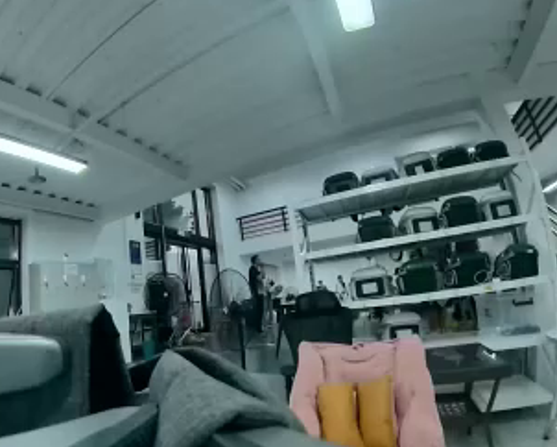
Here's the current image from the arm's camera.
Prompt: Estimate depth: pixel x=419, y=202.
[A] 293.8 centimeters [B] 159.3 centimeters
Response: [A]

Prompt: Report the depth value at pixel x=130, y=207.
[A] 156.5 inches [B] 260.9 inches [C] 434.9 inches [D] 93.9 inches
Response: [A]

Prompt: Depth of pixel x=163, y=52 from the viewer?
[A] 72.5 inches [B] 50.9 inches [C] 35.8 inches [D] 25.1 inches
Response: [A]

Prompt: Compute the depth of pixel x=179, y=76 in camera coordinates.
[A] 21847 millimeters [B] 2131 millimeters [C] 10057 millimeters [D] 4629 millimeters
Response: [B]

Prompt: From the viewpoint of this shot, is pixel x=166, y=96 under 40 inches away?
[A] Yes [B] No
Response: [B]

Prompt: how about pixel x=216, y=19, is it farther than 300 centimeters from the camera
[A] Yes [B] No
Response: [B]

